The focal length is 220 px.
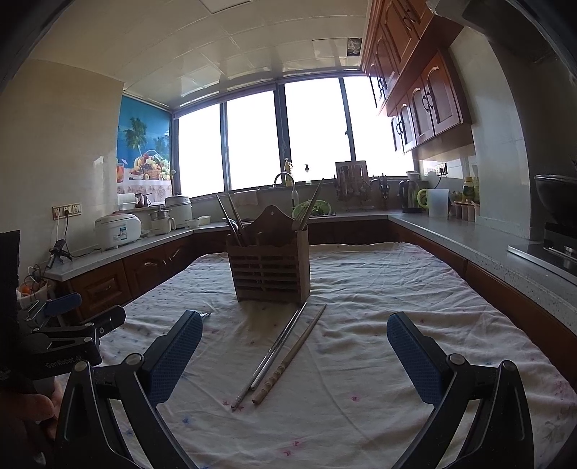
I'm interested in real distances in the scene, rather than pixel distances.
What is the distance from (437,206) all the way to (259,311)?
3.406 ft

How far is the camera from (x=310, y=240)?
4.835ft

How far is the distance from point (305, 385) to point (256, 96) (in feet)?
8.48

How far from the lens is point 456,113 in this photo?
26.03 inches

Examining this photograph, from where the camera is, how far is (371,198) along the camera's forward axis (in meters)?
1.71

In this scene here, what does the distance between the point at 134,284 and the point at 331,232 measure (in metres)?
1.26

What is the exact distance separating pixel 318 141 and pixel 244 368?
2152 millimetres

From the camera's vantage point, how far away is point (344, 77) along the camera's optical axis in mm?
1782

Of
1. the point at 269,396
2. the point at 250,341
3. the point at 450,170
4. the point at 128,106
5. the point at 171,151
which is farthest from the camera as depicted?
the point at 171,151

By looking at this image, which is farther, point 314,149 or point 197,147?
point 197,147

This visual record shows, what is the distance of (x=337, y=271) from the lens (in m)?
0.56

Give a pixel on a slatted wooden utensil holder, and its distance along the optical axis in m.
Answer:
(271, 267), 0.402 m

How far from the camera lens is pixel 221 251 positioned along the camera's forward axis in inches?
63.04

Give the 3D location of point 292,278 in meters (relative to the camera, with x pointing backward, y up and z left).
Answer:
(-0.392, -0.054, 0.002)

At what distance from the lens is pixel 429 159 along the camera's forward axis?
1.58m

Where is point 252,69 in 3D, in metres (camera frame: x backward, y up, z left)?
(-1.644, 1.757, 0.401)

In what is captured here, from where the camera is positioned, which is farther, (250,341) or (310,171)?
(310,171)

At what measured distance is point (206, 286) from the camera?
1.734 ft

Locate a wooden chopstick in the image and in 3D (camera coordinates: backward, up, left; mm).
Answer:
(289, 355), at (-261, -138, 5)
